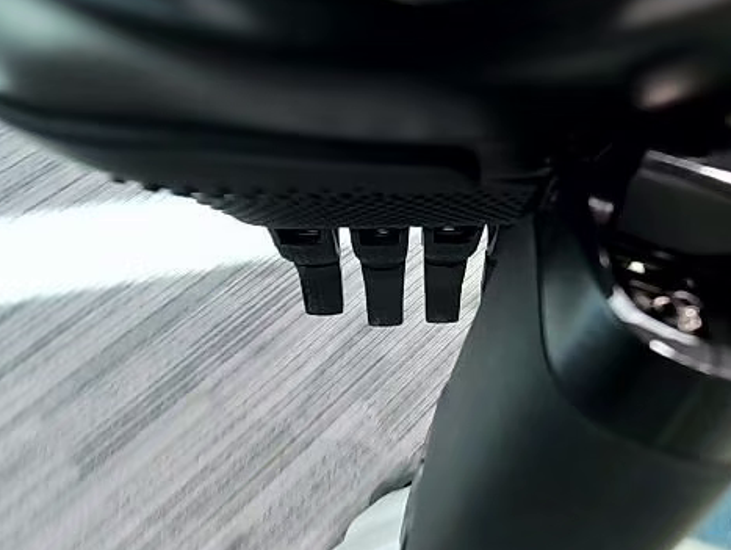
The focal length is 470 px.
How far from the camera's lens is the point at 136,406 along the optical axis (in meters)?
0.579

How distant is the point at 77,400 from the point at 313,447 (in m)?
0.270

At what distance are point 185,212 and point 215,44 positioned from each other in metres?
0.611

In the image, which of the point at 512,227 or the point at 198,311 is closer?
the point at 512,227

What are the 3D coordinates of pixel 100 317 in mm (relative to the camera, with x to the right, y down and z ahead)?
(-307, 50, 600)

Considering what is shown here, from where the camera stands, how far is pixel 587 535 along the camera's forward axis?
76 mm

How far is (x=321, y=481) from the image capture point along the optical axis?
562mm

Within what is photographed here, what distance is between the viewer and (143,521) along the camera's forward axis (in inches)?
21.80

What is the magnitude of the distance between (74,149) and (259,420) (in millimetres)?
550

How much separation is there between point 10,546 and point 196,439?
210 mm

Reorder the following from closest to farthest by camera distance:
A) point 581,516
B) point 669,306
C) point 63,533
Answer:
point 669,306, point 581,516, point 63,533

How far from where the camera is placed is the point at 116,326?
598 millimetres

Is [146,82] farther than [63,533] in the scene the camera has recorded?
No

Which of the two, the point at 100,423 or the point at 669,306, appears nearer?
the point at 669,306

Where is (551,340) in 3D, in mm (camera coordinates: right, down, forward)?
(25, 9, 61)

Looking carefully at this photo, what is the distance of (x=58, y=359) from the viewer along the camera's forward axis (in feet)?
1.933

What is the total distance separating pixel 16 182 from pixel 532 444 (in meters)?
0.729

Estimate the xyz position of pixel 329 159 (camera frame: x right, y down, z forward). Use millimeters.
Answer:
(-5, -16, 68)

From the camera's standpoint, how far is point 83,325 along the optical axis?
59.8 cm

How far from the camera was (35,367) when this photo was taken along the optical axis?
588mm

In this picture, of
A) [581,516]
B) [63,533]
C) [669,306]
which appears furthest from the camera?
[63,533]

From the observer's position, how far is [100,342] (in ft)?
1.948

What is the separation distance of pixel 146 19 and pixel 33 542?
67.2 centimetres
